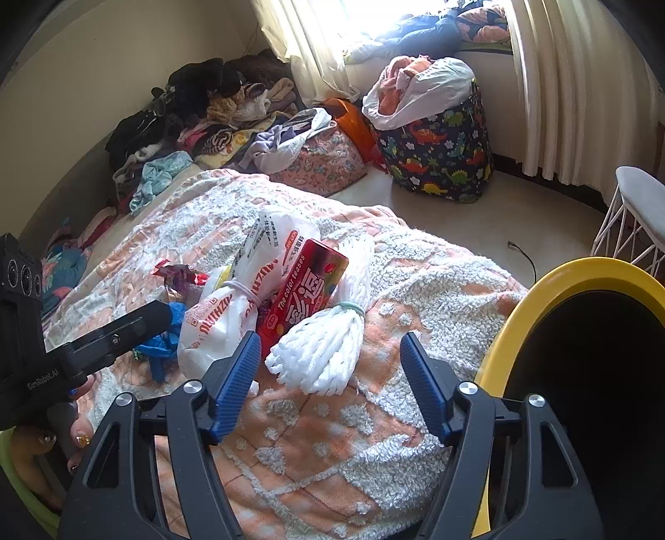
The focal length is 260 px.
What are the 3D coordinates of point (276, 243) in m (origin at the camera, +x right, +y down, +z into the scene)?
(-0.041, -0.022, 0.188)

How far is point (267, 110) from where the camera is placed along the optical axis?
4.470 ft

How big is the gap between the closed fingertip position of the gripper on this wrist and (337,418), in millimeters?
61

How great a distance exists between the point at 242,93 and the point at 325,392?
1694mm

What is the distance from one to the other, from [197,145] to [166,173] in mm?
410

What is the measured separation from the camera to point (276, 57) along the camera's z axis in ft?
4.28

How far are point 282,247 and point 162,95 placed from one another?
1.80 meters

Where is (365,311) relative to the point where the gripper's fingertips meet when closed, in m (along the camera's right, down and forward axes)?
(0.024, -0.009, 0.049)

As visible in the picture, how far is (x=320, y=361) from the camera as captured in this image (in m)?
0.12

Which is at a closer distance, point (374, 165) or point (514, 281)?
point (514, 281)

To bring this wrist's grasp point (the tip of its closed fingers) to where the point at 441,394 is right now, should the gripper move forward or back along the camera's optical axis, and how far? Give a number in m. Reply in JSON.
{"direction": "back", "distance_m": 0.057}

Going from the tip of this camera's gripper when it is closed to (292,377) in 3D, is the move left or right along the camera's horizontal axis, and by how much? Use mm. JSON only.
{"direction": "left", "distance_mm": 20}

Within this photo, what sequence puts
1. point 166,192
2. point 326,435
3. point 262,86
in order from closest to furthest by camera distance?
point 326,435
point 166,192
point 262,86

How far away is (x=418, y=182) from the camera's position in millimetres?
1025

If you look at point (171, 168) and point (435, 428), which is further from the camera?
point (171, 168)

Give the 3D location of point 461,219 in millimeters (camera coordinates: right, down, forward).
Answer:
(533, -219, 927)

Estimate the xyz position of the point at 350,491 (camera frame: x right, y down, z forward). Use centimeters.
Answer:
(1.3, 13.9, 11.7)

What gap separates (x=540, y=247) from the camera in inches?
27.88

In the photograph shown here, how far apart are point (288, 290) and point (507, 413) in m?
0.14

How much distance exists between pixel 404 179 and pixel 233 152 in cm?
103.6

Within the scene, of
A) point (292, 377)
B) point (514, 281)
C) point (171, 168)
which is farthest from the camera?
point (171, 168)

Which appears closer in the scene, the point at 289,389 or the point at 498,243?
the point at 289,389

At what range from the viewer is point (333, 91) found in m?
1.29

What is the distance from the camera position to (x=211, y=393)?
72mm

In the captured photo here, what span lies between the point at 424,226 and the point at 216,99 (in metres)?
1.40

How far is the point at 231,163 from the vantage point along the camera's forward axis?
4.542 ft

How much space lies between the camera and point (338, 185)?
1317mm
